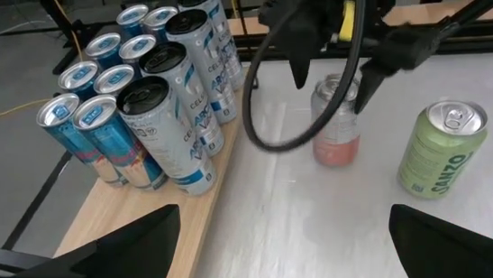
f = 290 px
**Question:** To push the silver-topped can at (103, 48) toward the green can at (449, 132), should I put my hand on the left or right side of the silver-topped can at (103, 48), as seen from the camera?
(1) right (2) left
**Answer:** 2

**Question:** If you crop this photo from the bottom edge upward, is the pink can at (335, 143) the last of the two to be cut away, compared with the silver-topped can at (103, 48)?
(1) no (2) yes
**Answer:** 1

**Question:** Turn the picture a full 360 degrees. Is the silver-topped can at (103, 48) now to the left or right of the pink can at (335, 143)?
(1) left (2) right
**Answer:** 1

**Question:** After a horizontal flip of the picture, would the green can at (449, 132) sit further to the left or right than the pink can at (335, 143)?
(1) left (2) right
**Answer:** 1

